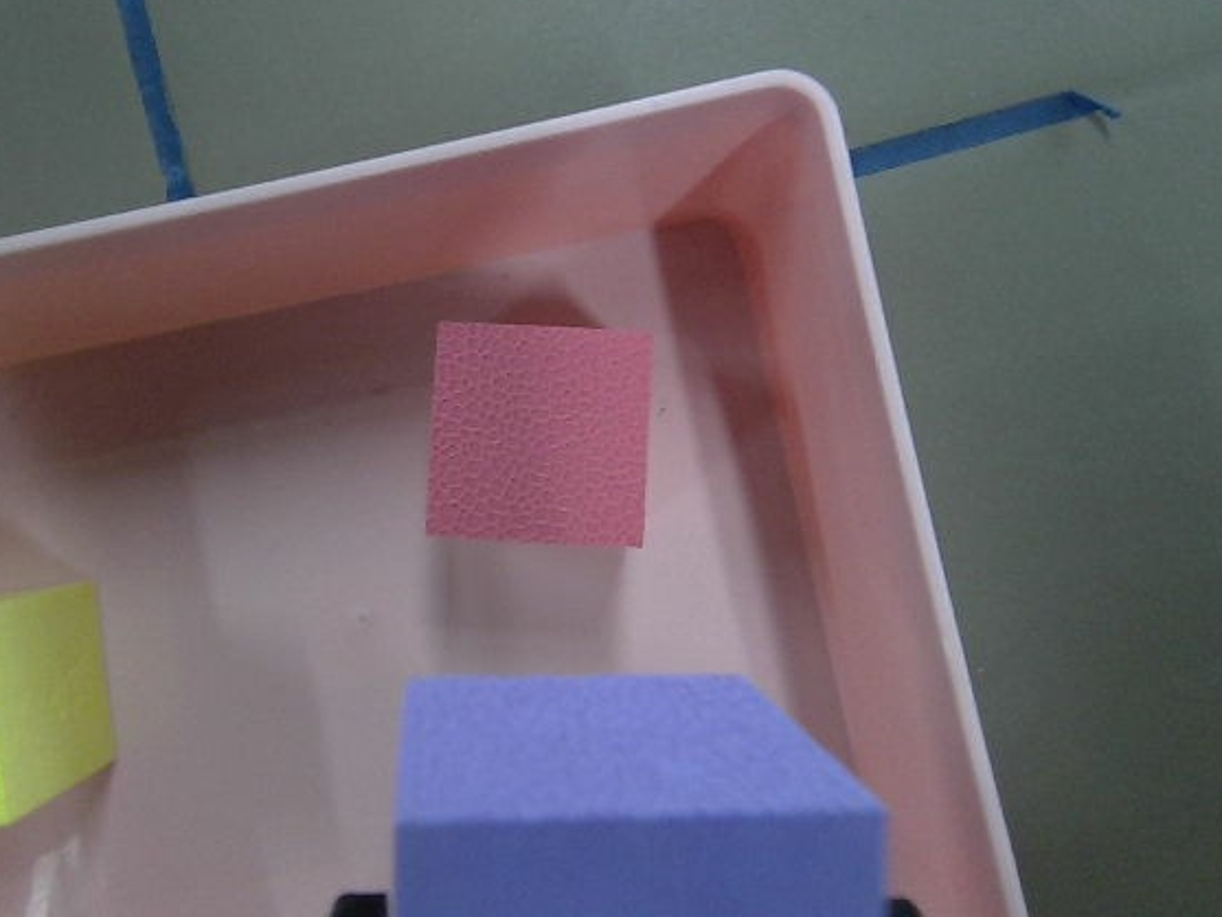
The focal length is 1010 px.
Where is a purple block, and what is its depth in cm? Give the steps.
Location: (597, 795)
Endpoints: (400, 796), (872, 796)
Size in the image = 872 - 400 = 472 px
Real size: about 5.5 cm
Depth = focal length * real size / size in the image = 1010 * 5.5 / 472 = 11.8 cm
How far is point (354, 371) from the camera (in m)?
0.350
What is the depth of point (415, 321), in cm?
35.1
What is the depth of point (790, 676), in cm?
33.4
